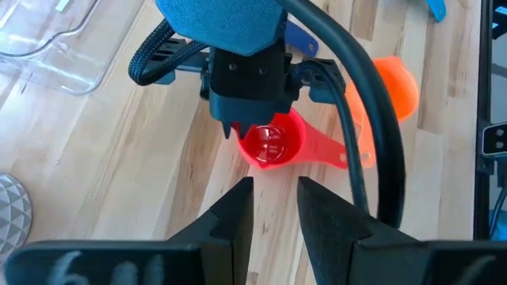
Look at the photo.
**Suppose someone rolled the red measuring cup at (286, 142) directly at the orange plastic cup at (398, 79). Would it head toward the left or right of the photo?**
right

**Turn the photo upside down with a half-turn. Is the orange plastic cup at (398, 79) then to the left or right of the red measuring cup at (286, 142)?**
left

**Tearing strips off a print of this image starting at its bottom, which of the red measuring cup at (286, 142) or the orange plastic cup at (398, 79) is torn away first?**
the red measuring cup

